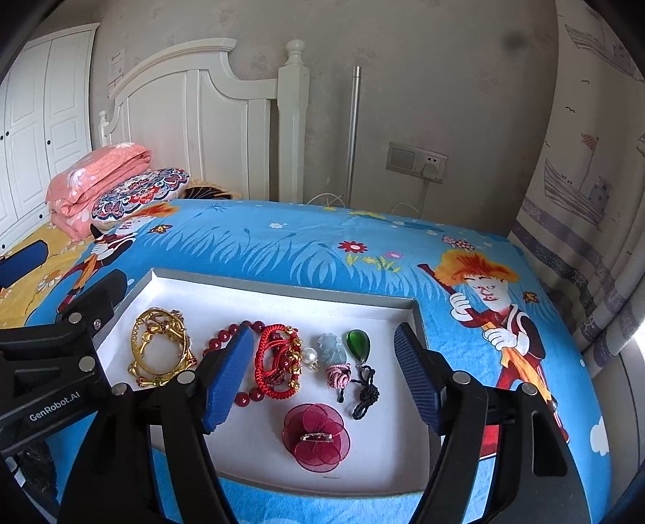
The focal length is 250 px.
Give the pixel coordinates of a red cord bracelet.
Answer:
(278, 362)

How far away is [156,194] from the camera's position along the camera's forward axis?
58.6cm

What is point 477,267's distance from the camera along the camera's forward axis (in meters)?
0.341

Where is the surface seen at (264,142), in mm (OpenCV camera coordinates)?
(-200, -413, 737)

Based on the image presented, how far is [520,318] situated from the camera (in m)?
0.251

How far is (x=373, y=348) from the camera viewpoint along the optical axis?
0.705 ft

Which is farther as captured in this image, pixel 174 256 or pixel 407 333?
pixel 174 256

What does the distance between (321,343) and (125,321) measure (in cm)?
20.7

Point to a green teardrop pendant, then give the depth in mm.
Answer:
(358, 343), 211 mm

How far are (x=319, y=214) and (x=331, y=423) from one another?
350 mm

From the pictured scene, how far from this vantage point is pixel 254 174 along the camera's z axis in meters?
0.819

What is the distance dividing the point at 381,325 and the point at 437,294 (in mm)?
102

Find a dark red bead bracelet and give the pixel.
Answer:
[223,334]

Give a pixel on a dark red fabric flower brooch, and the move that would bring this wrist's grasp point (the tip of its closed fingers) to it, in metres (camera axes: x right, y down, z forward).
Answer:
(317, 437), offset (-0.006, 0.072, 0.002)

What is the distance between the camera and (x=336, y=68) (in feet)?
1.871

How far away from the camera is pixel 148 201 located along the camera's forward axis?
22.41 inches

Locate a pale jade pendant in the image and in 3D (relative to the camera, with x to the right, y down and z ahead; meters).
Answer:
(332, 344), at (0.007, 0.066, 0.203)

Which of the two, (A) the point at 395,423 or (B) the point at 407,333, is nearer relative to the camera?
(B) the point at 407,333

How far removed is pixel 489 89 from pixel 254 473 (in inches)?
34.62

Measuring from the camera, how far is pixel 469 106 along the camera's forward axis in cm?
50.3

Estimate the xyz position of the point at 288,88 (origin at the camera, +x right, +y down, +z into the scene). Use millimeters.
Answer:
(-106, -523, 591)

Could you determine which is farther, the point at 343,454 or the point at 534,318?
the point at 534,318

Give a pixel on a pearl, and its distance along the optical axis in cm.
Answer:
(309, 355), 19.6 cm
